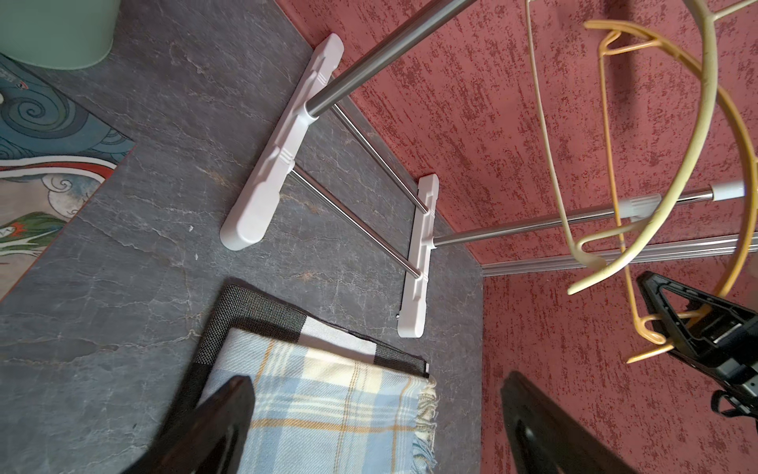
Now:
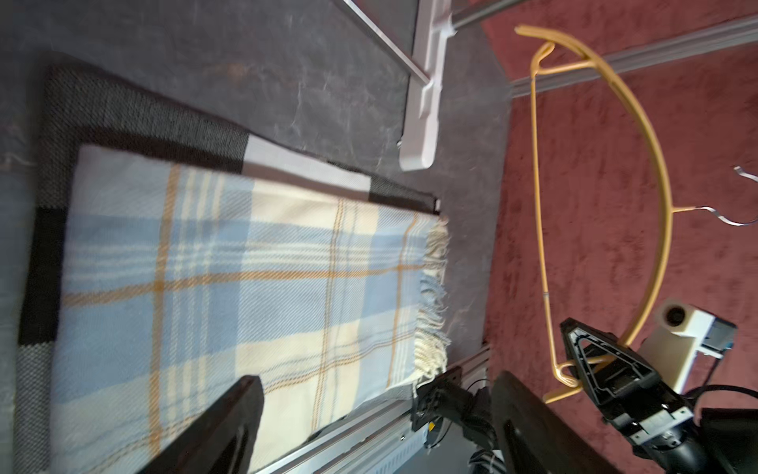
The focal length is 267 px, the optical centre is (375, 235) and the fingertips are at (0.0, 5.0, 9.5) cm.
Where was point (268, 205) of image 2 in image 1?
[312, 366]
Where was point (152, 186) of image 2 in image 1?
[258, 353]
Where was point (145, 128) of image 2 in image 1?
[258, 315]
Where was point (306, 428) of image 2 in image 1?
out of view
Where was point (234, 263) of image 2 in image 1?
[283, 410]
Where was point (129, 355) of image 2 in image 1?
out of view
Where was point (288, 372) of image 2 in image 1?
out of view
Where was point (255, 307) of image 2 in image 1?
[287, 452]
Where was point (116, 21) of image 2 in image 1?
[258, 258]
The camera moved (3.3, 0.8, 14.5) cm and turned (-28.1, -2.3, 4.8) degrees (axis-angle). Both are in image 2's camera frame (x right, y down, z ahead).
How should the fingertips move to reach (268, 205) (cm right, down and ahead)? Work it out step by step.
Match in image 1: (312, 366)
Lens distortion: small
Without the rotation = (312, 366) rotated by (28.1, 2.3, -4.8) degrees = (334, 229)
Disparity in x = 334 - 268 = 66 px
Pixels from centre = 334 - 375 = -41 px
Depth = (focal length * move right - pixels from centre * move ahead) / disparity = (267 * 3.3 - (-41) * 14.5) / 66 = (881.1 - (-594.5)) / 66 = 1475.6 / 66 = 22.4 cm
Right of the camera = (x - centre x) * depth / focal length = (268 - 375) * 22.4 / 267 = -9.0 cm
Down from the camera = (y - centre y) * depth / focal length = (205 - 235) * 22.4 / 267 = -2.5 cm
From the fingertips = (right, down, depth) - fingertips = (-9.0, -2.5, 22.4) - (0.0, 5.0, 9.5) = (-9.0, -7.5, 12.9) cm
Would the fingertips close on that exact spot? no
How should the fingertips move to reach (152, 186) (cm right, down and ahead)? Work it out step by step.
Match in image 1: (258, 353)
Lens distortion: small
Without the rotation = (258, 353) rotated by (28.1, 2.3, -4.8) degrees = (284, 222)
Disparity in x = 284 - 152 = 132 px
Pixels from centre = 284 - 375 = -91 px
Depth = (focal length * move right - pixels from centre * move ahead) / disparity = (267 * 3.3 - (-91) * 14.5) / 132 = (881.1 - (-1319.5)) / 132 = 2200.6 / 132 = 16.7 cm
Right of the camera ~ -14.0 cm
Down from the camera ~ -2.9 cm
From the fingertips = (right, down, depth) - fingertips = (-14.0, -2.9, 16.7) - (0.0, 5.0, 9.5) = (-14.0, -7.9, 7.2) cm
Would the fingertips close on that exact spot? no
